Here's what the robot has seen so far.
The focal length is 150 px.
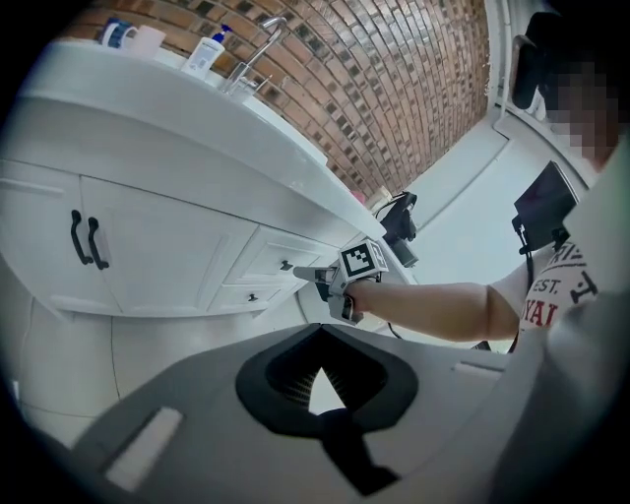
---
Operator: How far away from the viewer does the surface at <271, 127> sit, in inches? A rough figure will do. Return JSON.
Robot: {"result_in": 5}
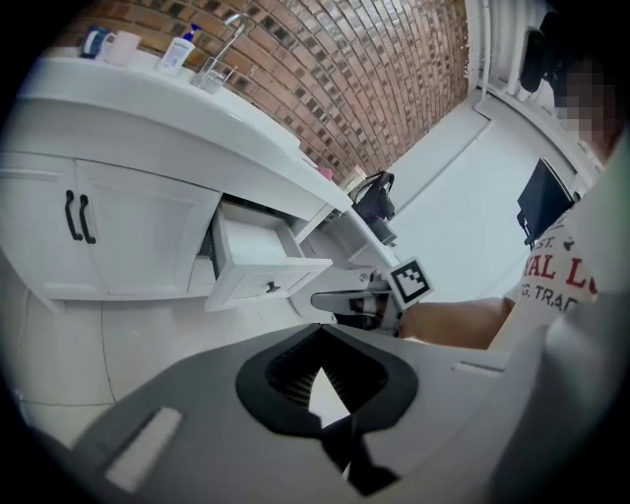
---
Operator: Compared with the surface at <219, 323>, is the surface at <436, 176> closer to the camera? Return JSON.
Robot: {"result": false}
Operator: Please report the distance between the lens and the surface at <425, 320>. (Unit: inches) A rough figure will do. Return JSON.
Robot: {"result_in": 8}
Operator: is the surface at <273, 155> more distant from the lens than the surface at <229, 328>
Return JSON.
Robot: {"result": false}
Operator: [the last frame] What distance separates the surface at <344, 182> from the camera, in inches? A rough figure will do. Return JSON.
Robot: {"result_in": 35}
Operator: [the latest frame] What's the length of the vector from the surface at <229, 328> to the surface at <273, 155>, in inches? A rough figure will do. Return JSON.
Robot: {"result_in": 29}
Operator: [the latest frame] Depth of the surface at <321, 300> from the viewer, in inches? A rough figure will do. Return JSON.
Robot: {"result_in": 9}
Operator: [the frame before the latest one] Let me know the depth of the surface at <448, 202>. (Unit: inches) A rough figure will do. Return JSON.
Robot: {"result_in": 47}
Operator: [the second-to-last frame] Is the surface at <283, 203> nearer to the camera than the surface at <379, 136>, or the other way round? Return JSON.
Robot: {"result": "surface at <283, 203>"}
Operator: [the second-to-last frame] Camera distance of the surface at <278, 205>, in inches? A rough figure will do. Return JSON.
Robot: {"result_in": 10}
